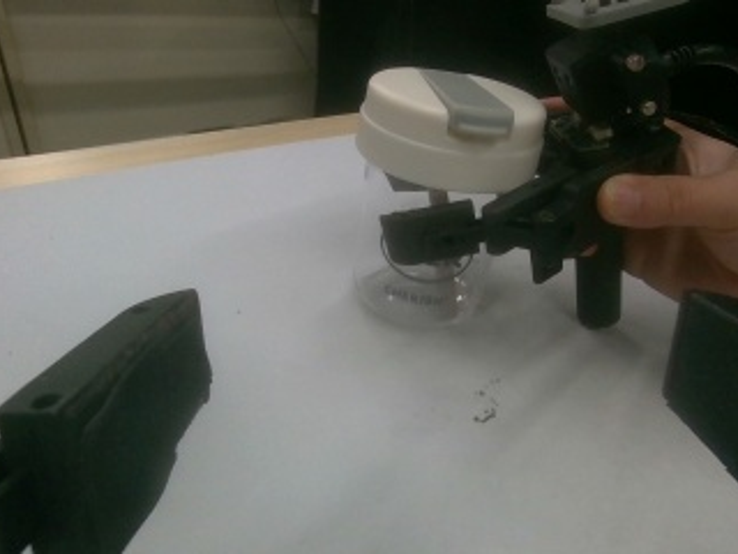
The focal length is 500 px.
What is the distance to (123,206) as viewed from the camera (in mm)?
326

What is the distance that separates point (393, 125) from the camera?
0.644 feet

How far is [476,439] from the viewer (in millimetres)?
207

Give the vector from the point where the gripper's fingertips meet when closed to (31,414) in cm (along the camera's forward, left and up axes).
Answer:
(-5.6, 5.1, -0.8)

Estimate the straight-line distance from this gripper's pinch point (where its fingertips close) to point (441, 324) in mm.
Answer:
151

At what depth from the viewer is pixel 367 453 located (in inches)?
7.70

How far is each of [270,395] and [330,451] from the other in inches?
1.47

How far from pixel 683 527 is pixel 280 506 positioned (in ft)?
0.495

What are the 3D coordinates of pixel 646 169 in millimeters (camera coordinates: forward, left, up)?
(194, -110, 43)

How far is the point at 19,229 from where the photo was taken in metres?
0.291

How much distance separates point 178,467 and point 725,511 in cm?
21.1

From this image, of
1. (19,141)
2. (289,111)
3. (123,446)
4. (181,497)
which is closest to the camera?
(123,446)

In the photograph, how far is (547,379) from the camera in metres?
0.241

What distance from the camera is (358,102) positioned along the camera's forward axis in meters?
1.555

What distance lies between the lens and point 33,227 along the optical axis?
29.4 centimetres

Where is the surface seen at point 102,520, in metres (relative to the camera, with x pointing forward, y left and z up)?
(0.062, 0.033, -0.030)

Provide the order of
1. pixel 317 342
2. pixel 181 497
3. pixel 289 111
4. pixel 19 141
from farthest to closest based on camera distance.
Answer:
pixel 289 111, pixel 19 141, pixel 317 342, pixel 181 497

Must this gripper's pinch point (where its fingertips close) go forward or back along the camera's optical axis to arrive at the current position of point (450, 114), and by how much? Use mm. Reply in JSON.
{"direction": "forward", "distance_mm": 72}

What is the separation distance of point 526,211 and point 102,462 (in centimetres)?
16.6

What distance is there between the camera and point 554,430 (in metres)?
0.216

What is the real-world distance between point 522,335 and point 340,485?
13.3 cm

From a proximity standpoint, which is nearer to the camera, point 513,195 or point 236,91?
point 513,195

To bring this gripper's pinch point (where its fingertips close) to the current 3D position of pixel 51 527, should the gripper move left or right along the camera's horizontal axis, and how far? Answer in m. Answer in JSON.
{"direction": "left", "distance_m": 0.051}

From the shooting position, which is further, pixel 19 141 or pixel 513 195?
pixel 19 141

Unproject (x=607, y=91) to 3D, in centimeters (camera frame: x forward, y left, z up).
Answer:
(18.8, -9.2, 7.1)

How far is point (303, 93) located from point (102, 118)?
67.6 cm

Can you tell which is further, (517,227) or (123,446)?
(517,227)
